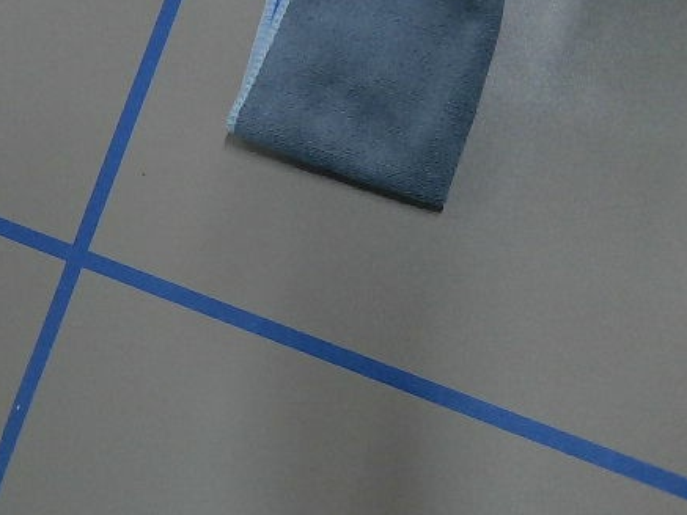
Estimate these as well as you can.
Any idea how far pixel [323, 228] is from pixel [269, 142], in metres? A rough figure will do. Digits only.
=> 0.05
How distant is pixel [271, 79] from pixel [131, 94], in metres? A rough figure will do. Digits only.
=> 0.09
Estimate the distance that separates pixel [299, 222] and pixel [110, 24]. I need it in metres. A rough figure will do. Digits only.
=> 0.16
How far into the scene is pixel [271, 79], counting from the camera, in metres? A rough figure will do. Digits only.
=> 0.38
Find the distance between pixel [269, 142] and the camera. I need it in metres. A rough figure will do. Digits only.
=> 0.38
